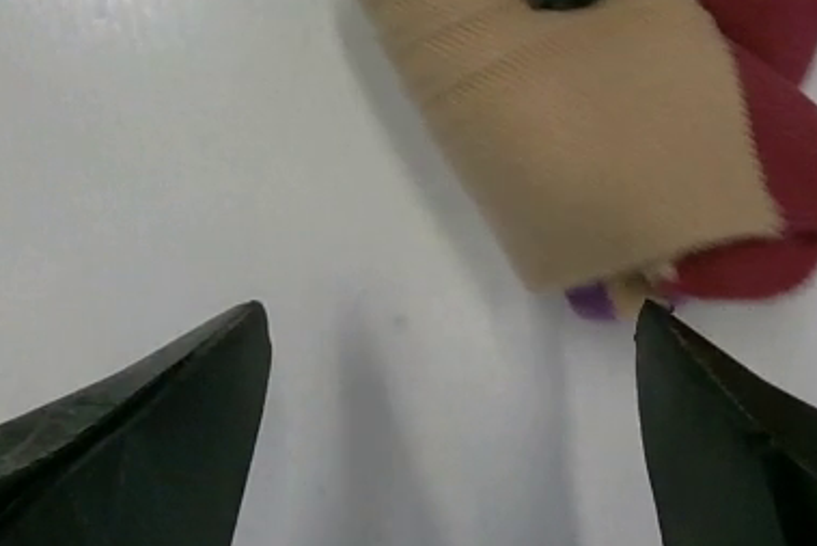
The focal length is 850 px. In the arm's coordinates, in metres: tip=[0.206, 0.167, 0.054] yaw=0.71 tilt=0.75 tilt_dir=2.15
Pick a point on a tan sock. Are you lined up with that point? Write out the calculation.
Tan sock: pixel (593, 128)
Going straight down, the gripper lands at: (432, 276)
Offset right in the image ~ 0.026 m
Offset up in the image ~ 0.035 m
Image right, in the arm's axes = (cos(yaw), sin(yaw)) = (cos(0.71), sin(0.71)) = (0.758, 0.652)
Image up, in the arm's axes = (-sin(yaw), cos(yaw)) = (-0.652, 0.758)
Move = offset right * image right + offset up * image up = 0.026 * (0.758, 0.652) + 0.035 * (-0.652, 0.758) = (-0.003, 0.043) m
Target = tip + move = (0.206, 0.167) + (-0.003, 0.043) = (0.203, 0.210) m
Length of the move = sqrt((-0.003)**2 + 0.043**2) = 0.043 m
Lined up (within 0.02 m)? 0.043 >= 0.02, so no
